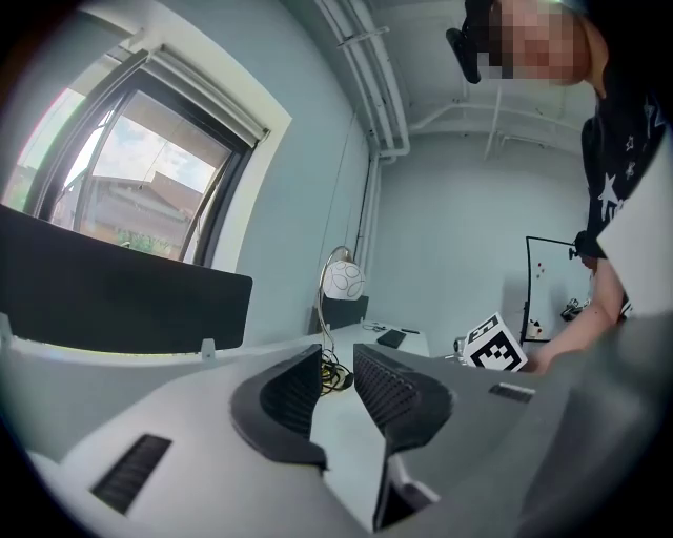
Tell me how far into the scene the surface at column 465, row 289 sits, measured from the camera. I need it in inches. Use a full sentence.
The surface at column 465, row 289 has a depth from the camera of 49.2 inches.
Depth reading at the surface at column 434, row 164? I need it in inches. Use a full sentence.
The distance from the camera to the surface at column 434, row 164 comes out to 60.9 inches.
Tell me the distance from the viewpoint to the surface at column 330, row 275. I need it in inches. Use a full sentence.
The picture puts the surface at column 330, row 275 at a depth of 17.7 inches.
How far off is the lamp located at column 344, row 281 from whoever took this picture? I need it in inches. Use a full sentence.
From the lens, the lamp located at column 344, row 281 is about 17.0 inches away.
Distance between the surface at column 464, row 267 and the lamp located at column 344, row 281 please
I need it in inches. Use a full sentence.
The lamp located at column 344, row 281 lies at a distance from the surface at column 464, row 267 of about 58.3 inches.
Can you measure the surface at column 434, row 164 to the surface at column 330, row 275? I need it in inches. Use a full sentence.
A string stretched from the surface at column 434, row 164 to the surface at column 330, row 275 would measure 82.4 inches.
